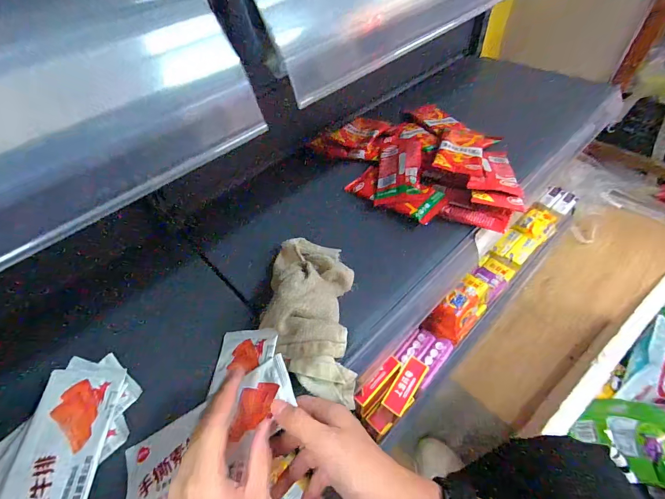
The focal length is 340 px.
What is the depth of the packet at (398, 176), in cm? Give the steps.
Edges: (400, 139), (396, 201)
Actual size ≈ 10.7 cm
Apparent size = sqrt((400 - 396)^2 + (201 - 139)^2) = 62 px
Distance = focal length * actual size / apparent size = 340 * 10.7 / 62 = 58.7 cm
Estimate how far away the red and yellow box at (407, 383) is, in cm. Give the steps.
Edges: (421, 361), (390, 412)
Actual size ≈ 9.1 cm
Apparent size = sqrt((421 - 390)^2 + (412 - 361)^2) = 60 px
Distance = focal length * actual size / apparent size = 340 * 9.1 / 60 = 51.6 cm
